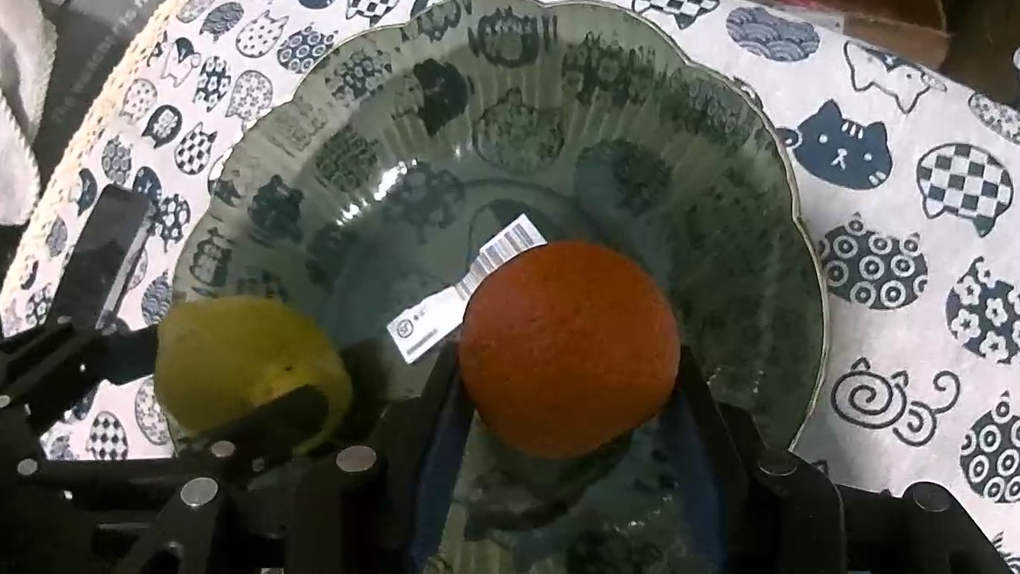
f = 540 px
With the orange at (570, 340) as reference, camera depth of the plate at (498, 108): farther.
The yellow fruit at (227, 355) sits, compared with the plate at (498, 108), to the left in the photo.
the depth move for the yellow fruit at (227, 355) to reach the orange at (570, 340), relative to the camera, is closer
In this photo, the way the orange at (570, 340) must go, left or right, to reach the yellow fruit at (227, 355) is left.
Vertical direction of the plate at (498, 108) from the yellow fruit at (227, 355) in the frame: up
